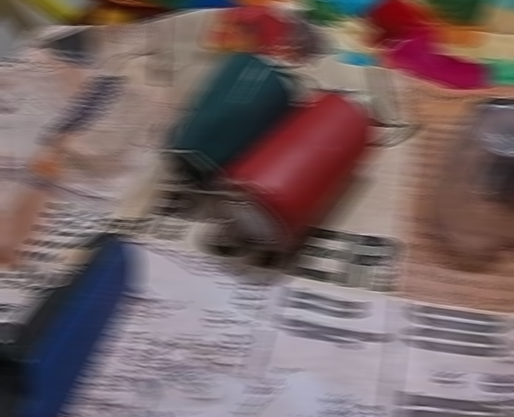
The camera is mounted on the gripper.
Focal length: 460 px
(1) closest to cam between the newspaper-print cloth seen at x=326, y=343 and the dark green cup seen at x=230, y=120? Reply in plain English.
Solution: The nearer one is the newspaper-print cloth.
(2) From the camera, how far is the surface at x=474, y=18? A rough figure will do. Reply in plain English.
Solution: I'd say 655 mm.
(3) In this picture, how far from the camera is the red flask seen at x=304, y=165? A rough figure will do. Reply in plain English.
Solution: The depth is 266 mm.
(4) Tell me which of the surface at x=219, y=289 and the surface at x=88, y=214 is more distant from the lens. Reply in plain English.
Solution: I think the surface at x=88, y=214.
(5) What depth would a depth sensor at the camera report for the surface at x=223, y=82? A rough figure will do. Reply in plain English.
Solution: The depth is 300 mm.
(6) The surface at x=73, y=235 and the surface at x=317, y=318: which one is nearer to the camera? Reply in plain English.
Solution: The surface at x=317, y=318 is closer.
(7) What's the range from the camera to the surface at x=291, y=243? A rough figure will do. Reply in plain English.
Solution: I'd estimate 268 mm.
